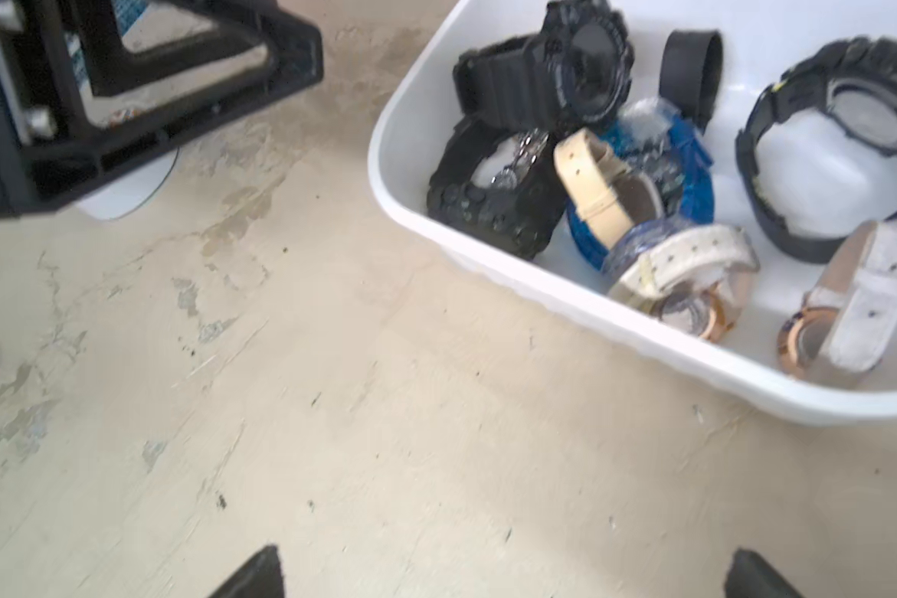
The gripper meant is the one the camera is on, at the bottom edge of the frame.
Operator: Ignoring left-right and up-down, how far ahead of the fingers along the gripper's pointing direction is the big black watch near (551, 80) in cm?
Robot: 16.2
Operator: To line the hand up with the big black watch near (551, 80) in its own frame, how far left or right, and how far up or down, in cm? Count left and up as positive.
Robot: (-1.7, 6.7)
